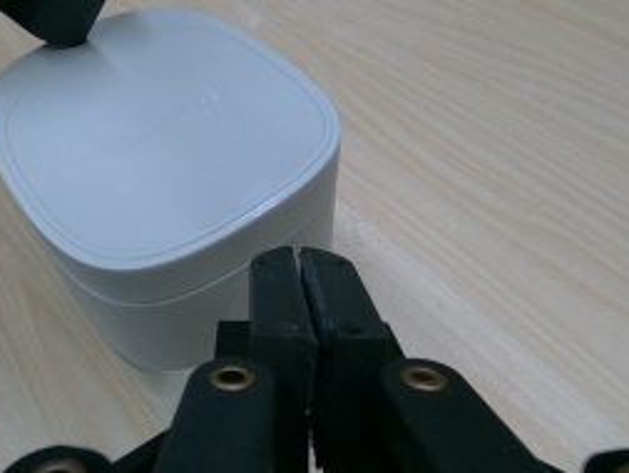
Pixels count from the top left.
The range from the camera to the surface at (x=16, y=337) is 0.213 m.
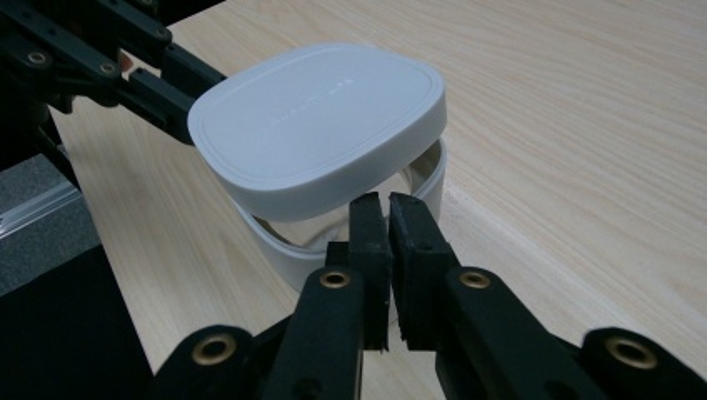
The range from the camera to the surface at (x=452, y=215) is 0.230 m.
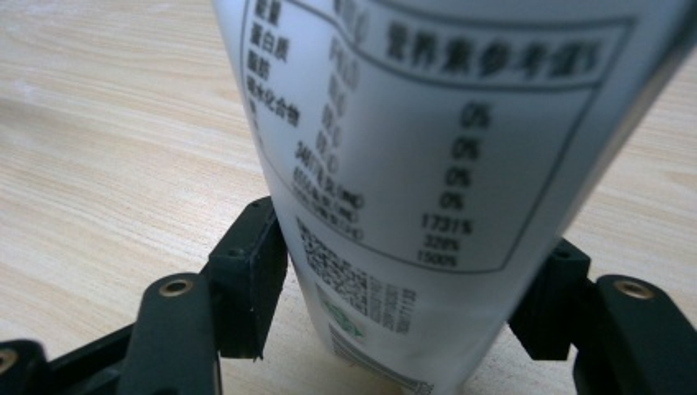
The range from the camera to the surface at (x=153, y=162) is 0.184 m.
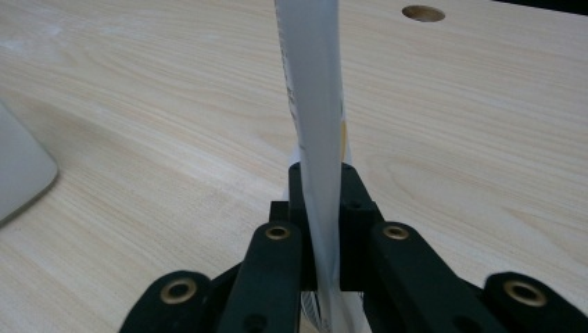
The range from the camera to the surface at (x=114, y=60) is 0.283 m.
